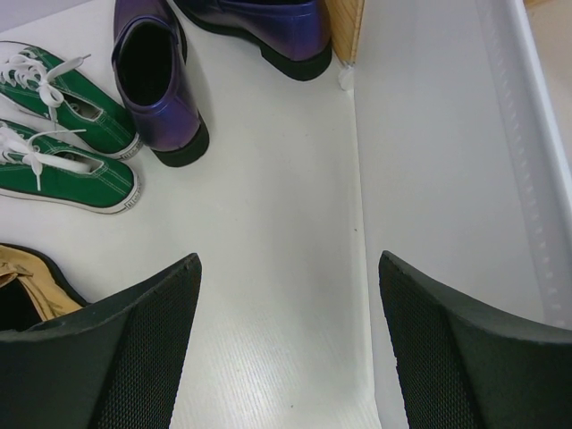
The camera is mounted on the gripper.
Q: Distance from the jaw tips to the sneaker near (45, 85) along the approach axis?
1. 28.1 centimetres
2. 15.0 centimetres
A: 1
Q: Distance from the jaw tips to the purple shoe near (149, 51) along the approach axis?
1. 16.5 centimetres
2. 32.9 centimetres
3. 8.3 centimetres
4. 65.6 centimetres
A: 2
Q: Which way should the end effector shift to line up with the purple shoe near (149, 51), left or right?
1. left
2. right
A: 1
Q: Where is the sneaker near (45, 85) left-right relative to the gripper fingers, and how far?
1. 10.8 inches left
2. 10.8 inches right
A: 1
